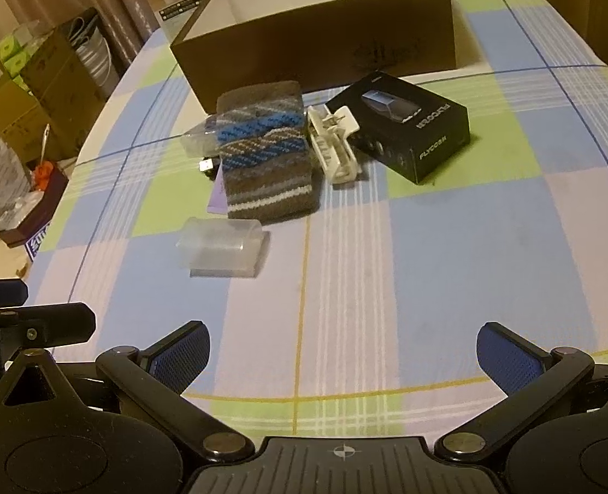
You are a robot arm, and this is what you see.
From the lens, point [180, 460] is about 55 millimeters away.
From the camera, point [474, 87] is more distant than point [550, 473] by 378 millimeters.
From where the picture was taken, point [406, 98] is about 378 millimeters away.
Point [336, 328] appears at a camera distance of 313 millimeters.
Along the camera's viewing axis, point [142, 201] is 486 millimeters out.
Point [18, 86] has a depth from the camera of 991 millimeters.
The distance separating point [18, 86] and point [336, 328] is roughly 1289 millimeters.
